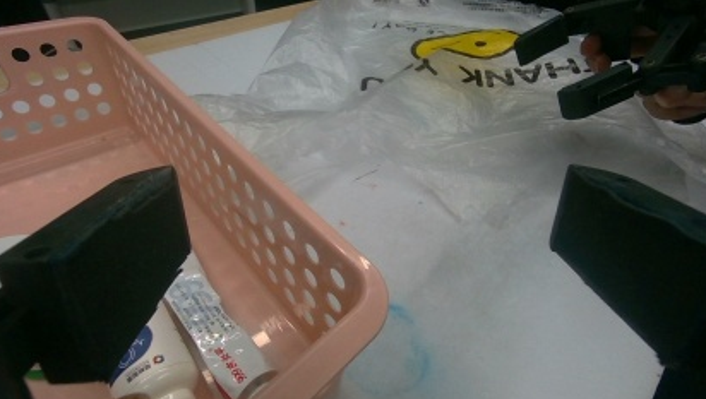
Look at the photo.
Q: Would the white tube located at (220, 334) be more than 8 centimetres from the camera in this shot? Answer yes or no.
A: yes
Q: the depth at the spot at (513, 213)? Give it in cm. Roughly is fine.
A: Close to 27 centimetres.
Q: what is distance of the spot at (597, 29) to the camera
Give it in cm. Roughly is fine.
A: 28 centimetres, roughly.
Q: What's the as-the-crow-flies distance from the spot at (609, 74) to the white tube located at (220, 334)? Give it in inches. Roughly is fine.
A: Roughly 10 inches in a straight line.
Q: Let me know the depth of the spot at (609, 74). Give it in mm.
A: 228 millimetres.
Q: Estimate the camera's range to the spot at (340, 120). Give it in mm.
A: Somewhere near 319 millimetres.
